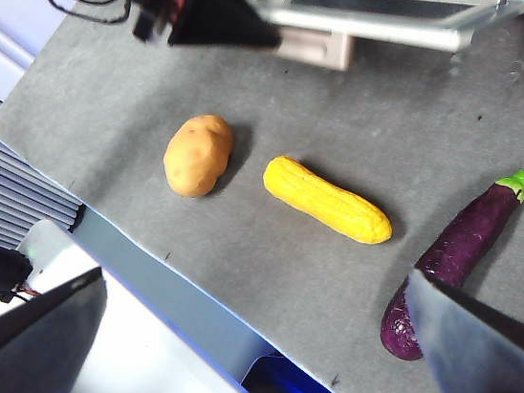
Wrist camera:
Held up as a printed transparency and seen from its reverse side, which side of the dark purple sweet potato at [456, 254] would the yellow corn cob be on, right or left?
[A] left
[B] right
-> [B]
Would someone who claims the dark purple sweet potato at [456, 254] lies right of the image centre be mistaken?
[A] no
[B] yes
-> [A]
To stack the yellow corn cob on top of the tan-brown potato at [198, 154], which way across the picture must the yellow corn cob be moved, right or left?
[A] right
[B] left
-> [B]
